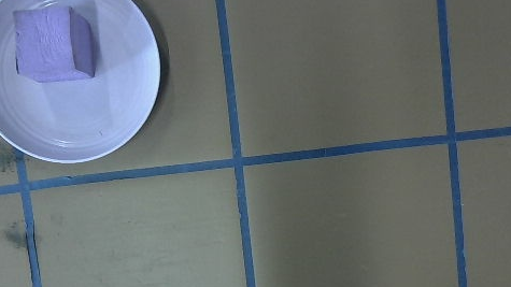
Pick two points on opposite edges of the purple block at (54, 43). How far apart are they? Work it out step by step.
Actual size: about 7.4 cm
Endpoints: (16, 46), (90, 41)
Apparent size = sqrt((90 - 16)^2 + (46 - 41)^2) = 74 px
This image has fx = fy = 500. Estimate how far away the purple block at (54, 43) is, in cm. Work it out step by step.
Distance from the camera = focal length * actual size / apparent size = 500 * 7.4 / 74 = 50.0 cm
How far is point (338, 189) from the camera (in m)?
0.556
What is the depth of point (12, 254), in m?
0.557
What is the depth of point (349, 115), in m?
0.552
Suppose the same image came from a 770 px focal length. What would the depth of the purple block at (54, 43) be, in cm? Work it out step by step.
Distance from the camera = focal length * actual size / apparent size = 770 * 7.4 / 74 = 77.0 cm
